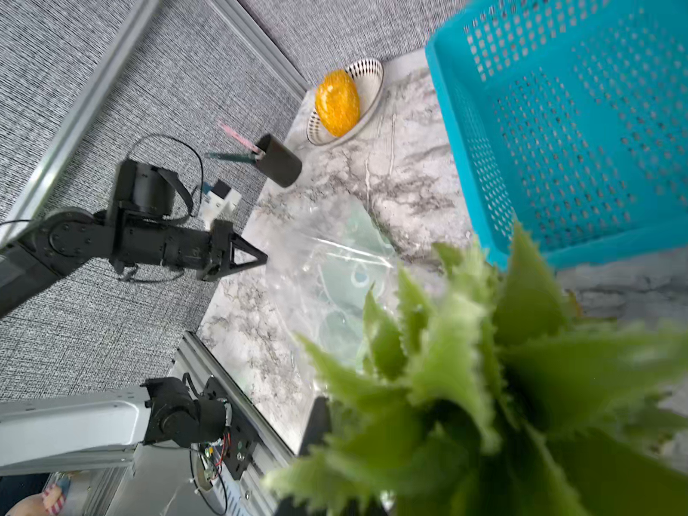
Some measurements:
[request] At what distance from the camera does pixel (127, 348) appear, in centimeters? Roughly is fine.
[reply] 69
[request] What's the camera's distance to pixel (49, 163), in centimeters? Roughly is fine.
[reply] 52
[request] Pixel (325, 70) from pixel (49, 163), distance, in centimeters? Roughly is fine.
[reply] 66
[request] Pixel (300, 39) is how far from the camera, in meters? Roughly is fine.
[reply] 0.73
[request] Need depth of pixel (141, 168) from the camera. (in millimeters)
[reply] 340
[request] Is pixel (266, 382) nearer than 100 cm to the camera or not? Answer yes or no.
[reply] Yes.
